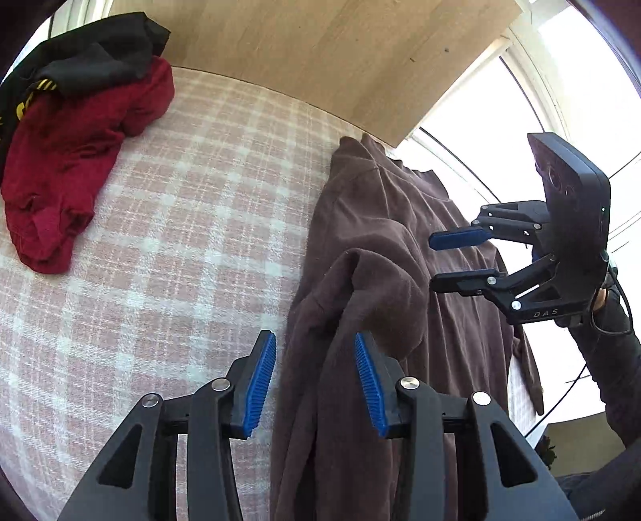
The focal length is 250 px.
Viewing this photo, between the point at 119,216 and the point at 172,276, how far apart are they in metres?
0.064

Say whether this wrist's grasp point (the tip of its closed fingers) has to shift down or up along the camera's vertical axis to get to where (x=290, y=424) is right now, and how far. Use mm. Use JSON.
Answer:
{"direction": "down", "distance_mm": 58}

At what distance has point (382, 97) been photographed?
0.321 metres

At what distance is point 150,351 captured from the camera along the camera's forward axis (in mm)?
114

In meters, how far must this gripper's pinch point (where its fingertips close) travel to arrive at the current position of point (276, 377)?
0.043

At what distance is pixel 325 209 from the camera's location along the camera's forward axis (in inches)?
8.20

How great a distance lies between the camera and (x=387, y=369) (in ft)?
0.282

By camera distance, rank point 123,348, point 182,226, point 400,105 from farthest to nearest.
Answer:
point 400,105
point 182,226
point 123,348

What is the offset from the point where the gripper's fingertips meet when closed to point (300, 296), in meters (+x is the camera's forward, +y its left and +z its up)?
(0.036, 0.011, 0.017)

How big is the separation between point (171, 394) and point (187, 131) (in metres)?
0.214

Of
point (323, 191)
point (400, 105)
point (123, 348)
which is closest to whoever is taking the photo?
point (123, 348)

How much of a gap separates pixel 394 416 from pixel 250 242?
145 millimetres

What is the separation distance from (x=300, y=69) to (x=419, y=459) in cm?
40.4

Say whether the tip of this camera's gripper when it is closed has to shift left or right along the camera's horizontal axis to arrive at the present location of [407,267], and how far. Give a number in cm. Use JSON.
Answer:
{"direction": "right", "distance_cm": 6.3}

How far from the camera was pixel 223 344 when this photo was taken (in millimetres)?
137

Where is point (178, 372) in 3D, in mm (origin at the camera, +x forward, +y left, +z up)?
(117, 80, -59)

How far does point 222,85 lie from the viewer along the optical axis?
22.7 cm

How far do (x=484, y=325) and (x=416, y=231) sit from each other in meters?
0.190

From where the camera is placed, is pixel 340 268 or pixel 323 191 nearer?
pixel 340 268

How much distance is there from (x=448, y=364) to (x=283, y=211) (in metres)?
0.223

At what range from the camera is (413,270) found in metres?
0.162

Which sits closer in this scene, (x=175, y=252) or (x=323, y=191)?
(x=175, y=252)

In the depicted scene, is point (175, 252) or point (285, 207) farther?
point (285, 207)

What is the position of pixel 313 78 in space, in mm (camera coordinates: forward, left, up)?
(282, 4, 284)

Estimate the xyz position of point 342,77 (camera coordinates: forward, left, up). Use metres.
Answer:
(0.284, -0.039, 0.291)

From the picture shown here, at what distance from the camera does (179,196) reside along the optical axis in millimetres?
158

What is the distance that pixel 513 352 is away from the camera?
0.346 meters
